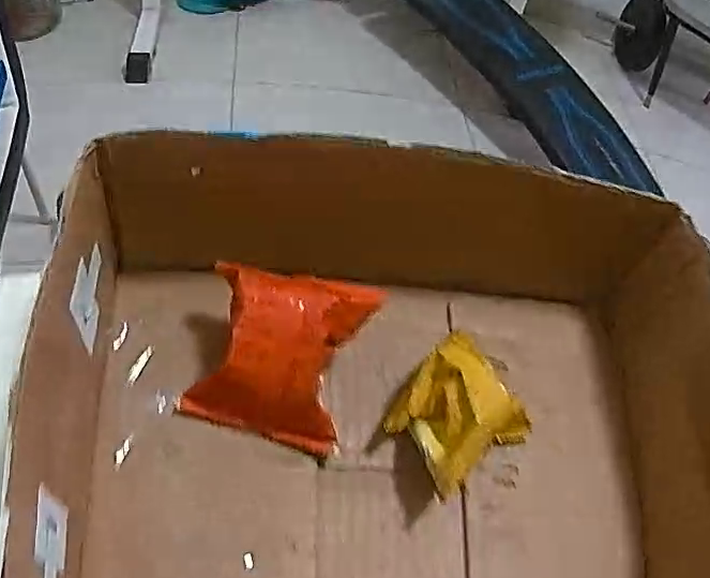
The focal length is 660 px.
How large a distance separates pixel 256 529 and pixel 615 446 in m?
0.231

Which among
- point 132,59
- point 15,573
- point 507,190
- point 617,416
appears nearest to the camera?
point 15,573

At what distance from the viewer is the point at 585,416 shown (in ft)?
1.294

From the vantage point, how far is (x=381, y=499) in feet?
1.117

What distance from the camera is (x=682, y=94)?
2140mm

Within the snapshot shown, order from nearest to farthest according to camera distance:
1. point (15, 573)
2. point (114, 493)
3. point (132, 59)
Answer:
point (15, 573) → point (114, 493) → point (132, 59)

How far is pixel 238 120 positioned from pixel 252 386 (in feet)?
4.399

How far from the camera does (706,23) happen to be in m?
1.679

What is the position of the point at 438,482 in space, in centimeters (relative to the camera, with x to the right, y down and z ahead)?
(4.5, 9.7, 32.8)

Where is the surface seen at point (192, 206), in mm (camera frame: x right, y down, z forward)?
(-86, -46, 348)

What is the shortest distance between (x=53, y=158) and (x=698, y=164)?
186.6 cm

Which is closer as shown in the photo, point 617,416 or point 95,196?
point 95,196

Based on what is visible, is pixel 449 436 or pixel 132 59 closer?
pixel 449 436

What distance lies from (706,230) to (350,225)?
5.616 feet

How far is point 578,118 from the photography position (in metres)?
1.583

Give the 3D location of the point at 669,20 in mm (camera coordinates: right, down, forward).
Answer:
(997, -877, 1773)

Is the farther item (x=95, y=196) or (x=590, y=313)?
(x=590, y=313)

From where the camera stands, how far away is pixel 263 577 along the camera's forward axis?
0.995ft

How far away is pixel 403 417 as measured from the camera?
345 millimetres

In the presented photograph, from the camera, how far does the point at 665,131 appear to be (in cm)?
195.7

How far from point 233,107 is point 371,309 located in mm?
1368

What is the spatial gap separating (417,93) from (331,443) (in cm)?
154.7

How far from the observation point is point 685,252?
1.169 ft
